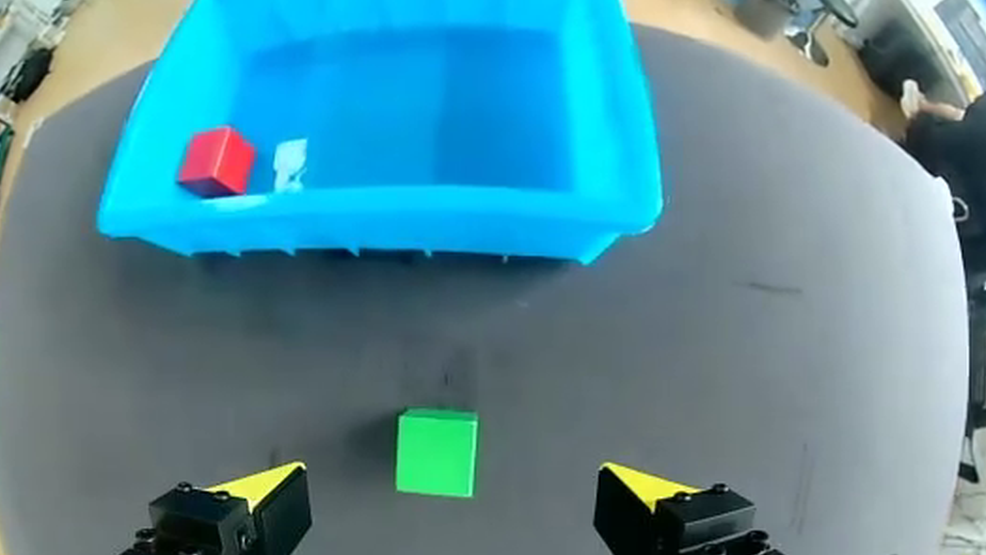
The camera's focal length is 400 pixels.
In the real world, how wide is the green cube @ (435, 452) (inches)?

Around 1.2 in

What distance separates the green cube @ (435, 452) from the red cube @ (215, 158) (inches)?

Around 6.8 in

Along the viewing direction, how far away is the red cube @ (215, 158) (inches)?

Around 6.1 in

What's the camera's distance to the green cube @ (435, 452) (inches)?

Around 5.6 in

